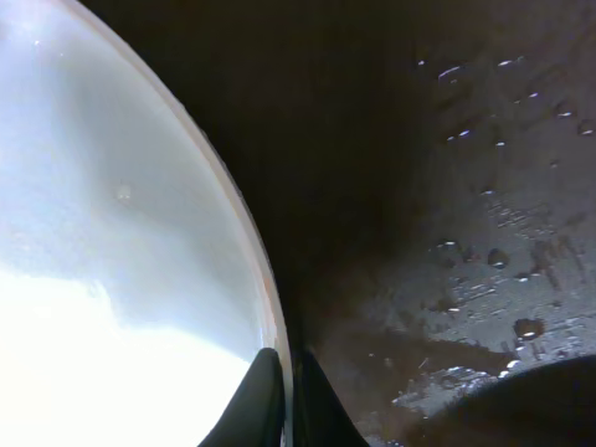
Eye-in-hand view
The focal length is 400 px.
the wet tray floor at pixel (513, 186) compared to the spot at (309, 344), nearer ... the wet tray floor at pixel (513, 186)
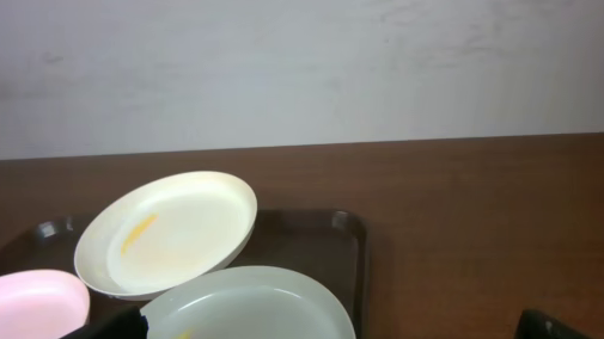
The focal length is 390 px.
the back plate at pixel (170, 234) compared to the spot at (233, 152), nearer ... the back plate at pixel (170, 234)
